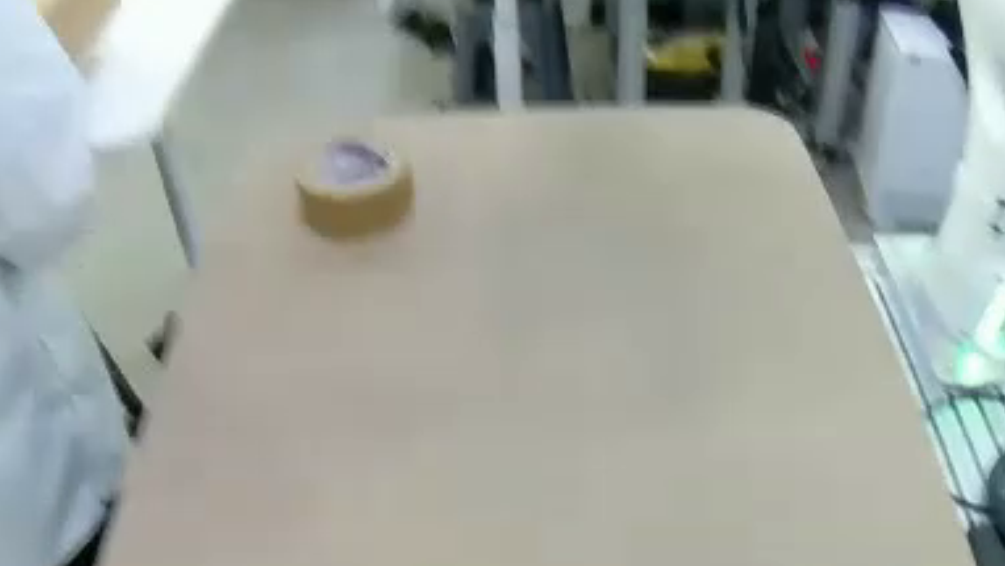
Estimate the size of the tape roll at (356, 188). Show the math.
True span: about 10.0 cm
Edge pixels: (301, 189), (411, 189)
Span in pixels = 411 - 301 = 110 px
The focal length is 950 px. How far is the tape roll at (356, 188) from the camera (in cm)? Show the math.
Depth = focal length * true span / span in pixels = 950 * 10.0 / 110 = 86.4 cm
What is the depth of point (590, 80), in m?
2.833
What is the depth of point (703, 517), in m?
0.626
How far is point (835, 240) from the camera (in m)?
0.832
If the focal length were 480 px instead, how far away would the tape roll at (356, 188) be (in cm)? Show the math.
Depth = focal length * true span / span in pixels = 480 * 10.0 / 110 = 43.6 cm
